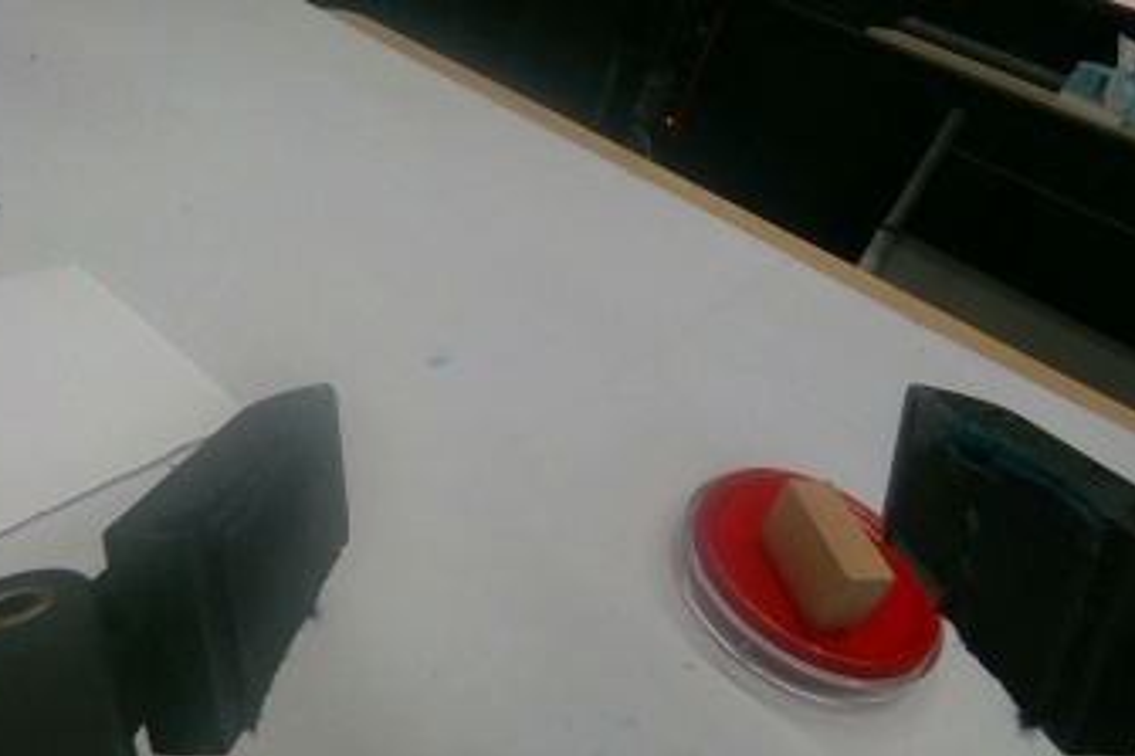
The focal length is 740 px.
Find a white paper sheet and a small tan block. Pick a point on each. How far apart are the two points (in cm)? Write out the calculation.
White paper sheet: at (18, 391), depth ≈ 20.4 cm
Small tan block: at (835, 574), depth ≈ 18.8 cm
Offset across the image ≈ 22.7 cm
Depth offset = 20.4 − 18.8 = 1.6 cm
Distance = √(offset across the image² + depth offset²) = √(22.7² + 1.6²) = 22.8 cm
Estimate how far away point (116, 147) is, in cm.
33.0
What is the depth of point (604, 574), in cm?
21.1
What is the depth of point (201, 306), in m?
0.26
